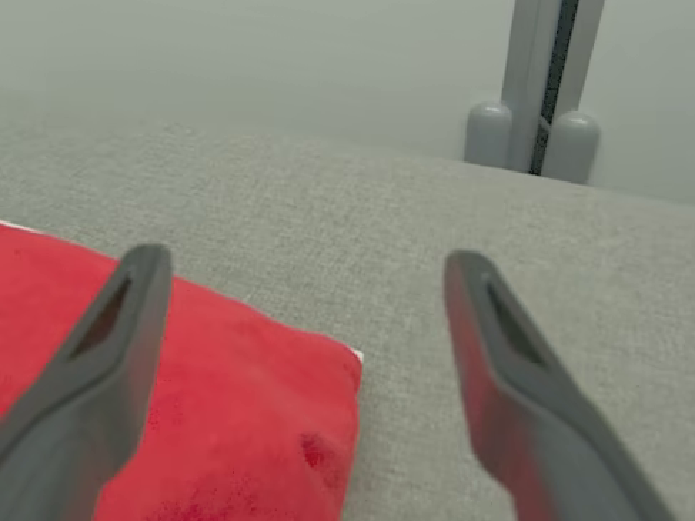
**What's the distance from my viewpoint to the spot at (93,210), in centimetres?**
Approx. 30.8 centimetres

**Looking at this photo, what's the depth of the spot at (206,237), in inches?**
Approx. 11.5 inches

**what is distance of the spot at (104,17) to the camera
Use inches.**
Approx. 27.1 inches

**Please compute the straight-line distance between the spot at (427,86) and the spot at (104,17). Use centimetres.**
Approx. 33.6 centimetres

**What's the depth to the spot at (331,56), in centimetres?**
Approx. 62.8 centimetres

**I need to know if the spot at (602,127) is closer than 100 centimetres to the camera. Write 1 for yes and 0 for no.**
1

